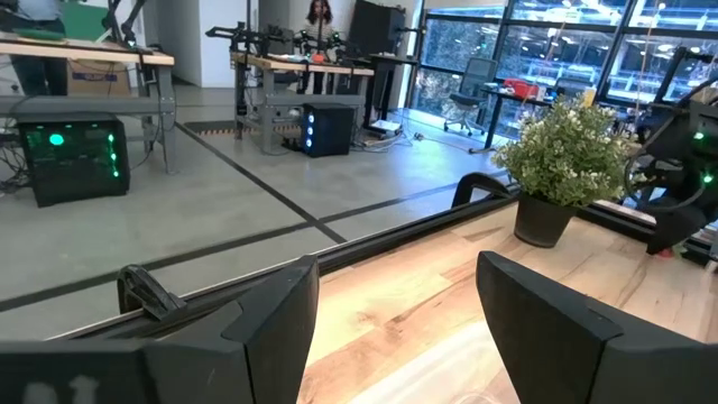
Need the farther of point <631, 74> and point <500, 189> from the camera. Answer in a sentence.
Comparing point <500, 189> and point <631, 74>, the more distant object is point <631, 74>.
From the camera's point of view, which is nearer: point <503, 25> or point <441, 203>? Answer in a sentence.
In the comparison between point <503, 25> and point <441, 203>, the closer to the camera is point <441, 203>.
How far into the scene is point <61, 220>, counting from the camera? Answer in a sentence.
In camera coordinates, point <61, 220> has a depth of 1.90 m.
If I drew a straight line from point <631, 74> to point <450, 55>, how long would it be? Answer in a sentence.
The straight-line distance between point <631, 74> and point <450, 55> is 1.91 m.
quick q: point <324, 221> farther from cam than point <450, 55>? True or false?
False
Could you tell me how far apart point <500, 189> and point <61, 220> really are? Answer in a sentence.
The distance separating point <500, 189> and point <61, 220> is roughly 2.21 m.
